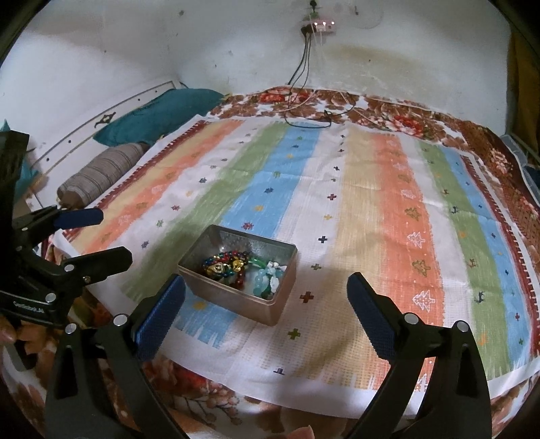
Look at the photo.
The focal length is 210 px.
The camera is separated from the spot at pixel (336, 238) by 346 mm.
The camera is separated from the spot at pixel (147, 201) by 481 mm.
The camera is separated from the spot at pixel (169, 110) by 822 mm.
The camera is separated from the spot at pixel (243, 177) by 513 mm.
